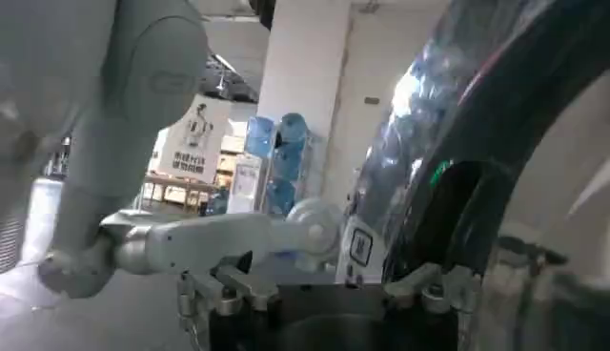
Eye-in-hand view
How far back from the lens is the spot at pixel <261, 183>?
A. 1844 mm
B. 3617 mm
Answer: A.
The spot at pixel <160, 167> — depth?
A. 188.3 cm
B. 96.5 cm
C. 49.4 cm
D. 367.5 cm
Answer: A.
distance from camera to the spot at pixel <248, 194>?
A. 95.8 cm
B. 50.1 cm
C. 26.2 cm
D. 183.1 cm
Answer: D.
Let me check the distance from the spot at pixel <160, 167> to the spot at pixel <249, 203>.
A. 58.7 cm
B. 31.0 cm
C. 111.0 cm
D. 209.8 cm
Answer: A.
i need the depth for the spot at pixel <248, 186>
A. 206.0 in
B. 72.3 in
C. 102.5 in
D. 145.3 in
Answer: B.
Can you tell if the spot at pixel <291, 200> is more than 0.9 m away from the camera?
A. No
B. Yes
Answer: B.
